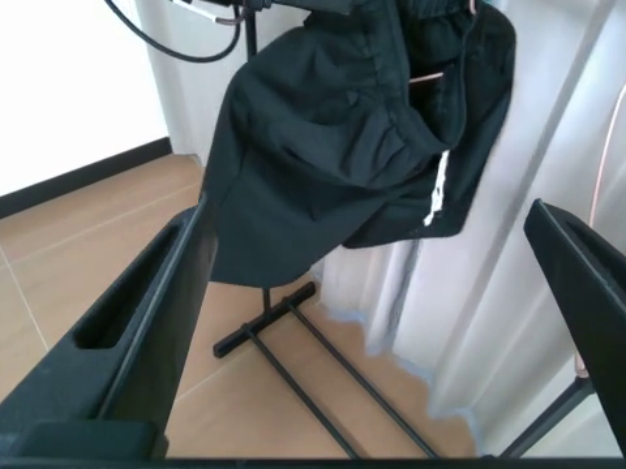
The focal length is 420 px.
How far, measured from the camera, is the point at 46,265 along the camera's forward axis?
56.81 inches

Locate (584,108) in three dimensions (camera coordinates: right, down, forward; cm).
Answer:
(36.8, -17.1, 53.6)

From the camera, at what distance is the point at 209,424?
43.61 inches

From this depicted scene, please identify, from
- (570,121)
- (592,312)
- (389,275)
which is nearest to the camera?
(592,312)

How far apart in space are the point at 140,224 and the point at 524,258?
4.324 feet

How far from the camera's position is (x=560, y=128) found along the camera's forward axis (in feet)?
1.905

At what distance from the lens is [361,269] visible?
1.221 metres

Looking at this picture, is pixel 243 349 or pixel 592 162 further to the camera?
pixel 243 349

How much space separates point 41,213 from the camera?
160.7 cm

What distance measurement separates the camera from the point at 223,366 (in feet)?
3.991

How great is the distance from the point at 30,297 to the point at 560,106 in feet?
4.958

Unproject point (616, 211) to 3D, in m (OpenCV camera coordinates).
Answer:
(0.446, -0.034, 0.580)

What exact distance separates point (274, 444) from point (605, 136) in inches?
39.23

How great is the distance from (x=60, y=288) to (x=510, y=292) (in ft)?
4.368

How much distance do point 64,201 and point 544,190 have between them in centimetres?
166.0

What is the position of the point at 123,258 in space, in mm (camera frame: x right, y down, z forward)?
(-650, 83, 1478)

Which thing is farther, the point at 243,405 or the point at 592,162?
the point at 243,405

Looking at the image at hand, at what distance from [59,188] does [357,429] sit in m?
1.414

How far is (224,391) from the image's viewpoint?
46.04 inches

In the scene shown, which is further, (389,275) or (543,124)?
(389,275)

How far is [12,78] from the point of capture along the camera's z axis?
1.376 metres

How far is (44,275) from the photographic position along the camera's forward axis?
4.639 feet

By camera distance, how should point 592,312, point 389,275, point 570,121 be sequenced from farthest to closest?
point 389,275
point 570,121
point 592,312
